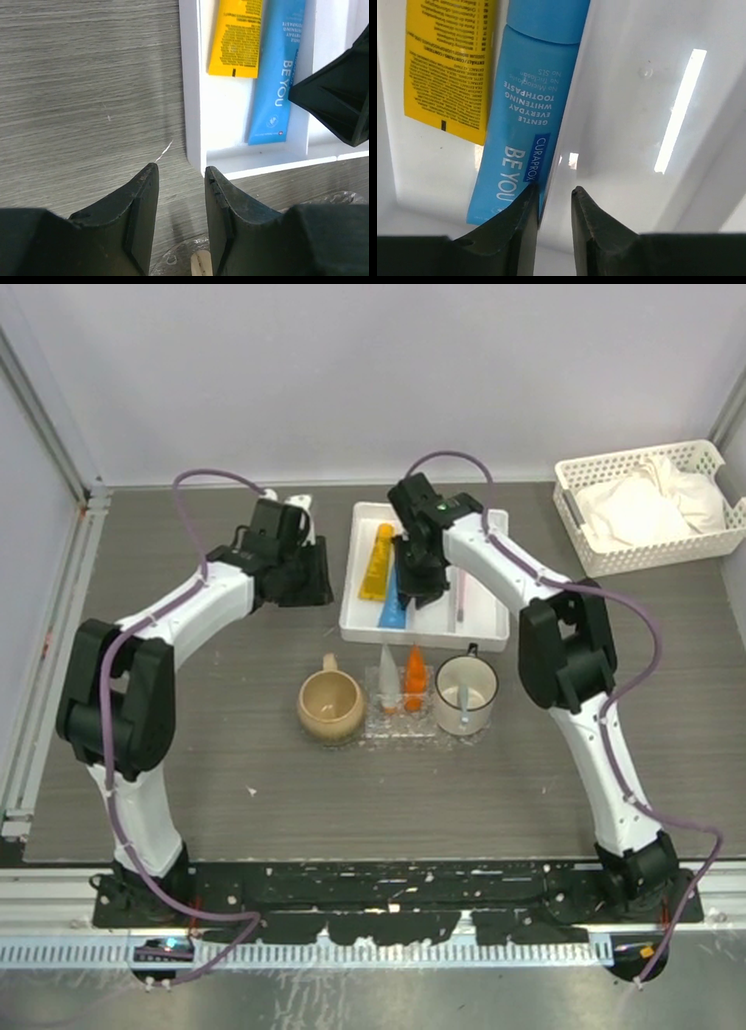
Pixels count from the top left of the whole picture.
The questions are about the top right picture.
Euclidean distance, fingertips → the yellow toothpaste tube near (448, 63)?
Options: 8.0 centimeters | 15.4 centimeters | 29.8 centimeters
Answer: 8.0 centimeters
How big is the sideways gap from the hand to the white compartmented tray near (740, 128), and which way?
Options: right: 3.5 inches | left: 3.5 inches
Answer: right: 3.5 inches
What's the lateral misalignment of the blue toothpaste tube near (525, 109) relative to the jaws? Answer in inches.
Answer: Left: 0.4 inches.
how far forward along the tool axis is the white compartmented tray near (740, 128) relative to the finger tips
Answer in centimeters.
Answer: 1.2 centimeters.
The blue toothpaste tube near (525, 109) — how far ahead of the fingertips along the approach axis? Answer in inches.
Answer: 0.3 inches.
